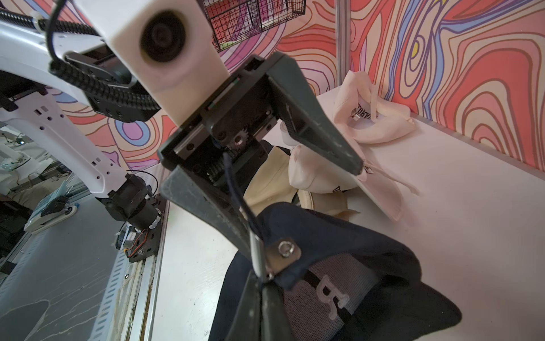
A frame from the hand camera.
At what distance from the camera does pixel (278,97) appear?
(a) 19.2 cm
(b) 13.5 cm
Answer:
b
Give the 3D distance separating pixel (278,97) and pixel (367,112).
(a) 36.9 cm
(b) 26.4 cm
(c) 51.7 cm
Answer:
c
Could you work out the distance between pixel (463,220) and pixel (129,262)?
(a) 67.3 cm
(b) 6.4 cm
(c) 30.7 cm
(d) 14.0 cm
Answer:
a
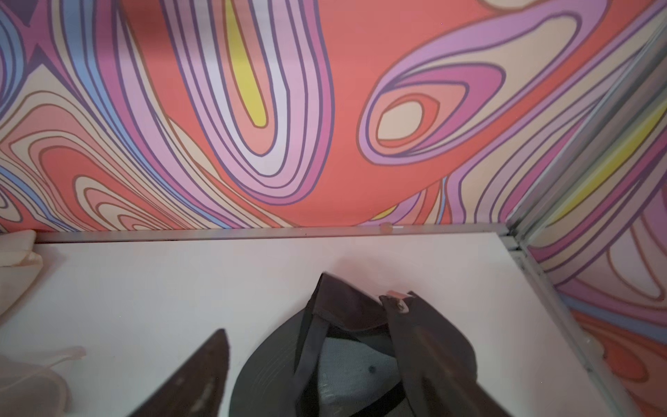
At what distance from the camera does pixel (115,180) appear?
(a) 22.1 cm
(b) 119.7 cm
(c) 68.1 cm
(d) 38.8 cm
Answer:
d
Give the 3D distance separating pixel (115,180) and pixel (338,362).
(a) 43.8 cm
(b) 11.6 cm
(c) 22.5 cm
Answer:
a
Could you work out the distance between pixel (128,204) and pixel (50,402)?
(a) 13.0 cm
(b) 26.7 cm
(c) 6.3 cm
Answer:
b
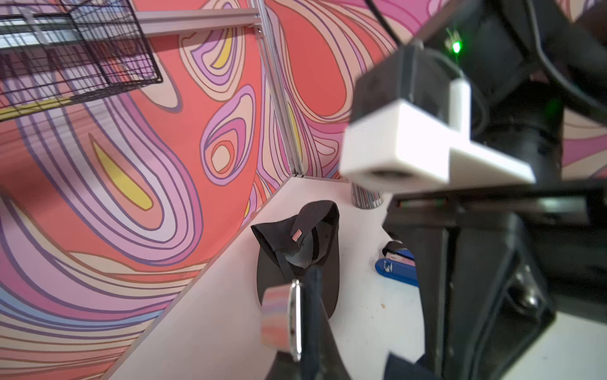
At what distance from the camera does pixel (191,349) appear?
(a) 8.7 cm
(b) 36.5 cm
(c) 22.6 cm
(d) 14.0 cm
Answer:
b
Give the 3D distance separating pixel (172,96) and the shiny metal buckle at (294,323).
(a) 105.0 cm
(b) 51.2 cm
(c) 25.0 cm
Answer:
b
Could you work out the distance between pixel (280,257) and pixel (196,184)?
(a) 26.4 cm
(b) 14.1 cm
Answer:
a
